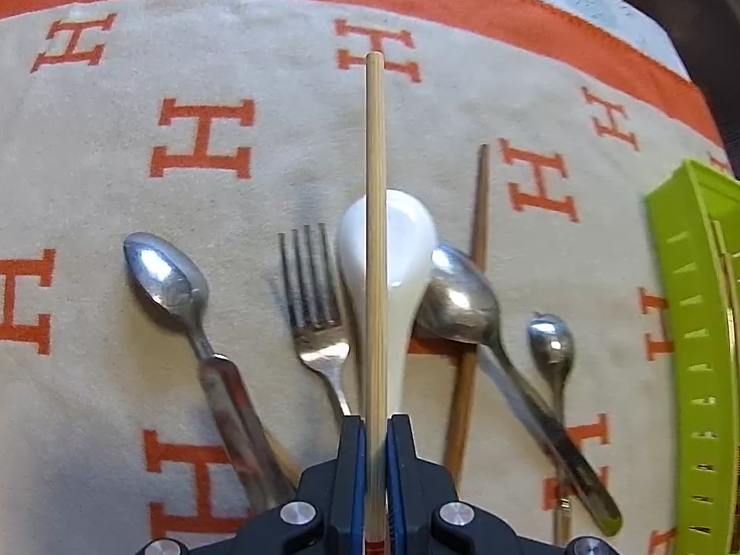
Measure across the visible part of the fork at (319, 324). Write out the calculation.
Actual span ≈ 2.1 cm
Opposite edges: (291, 330), (342, 320)
Span in pixels = √((342 − 291)² + (330 − 320)²) = 52 px
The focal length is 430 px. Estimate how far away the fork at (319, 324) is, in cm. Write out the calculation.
Depth = focal length × actual span / span in pixels = 430 × 2.1 / 52 = 17.4 cm
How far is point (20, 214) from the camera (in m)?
0.14
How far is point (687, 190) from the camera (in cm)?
20.3
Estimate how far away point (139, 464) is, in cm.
14.4
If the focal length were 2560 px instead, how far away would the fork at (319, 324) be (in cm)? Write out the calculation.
Depth = focal length × actual span / span in pixels = 2560 × 2.1 / 52 = 103.4 cm
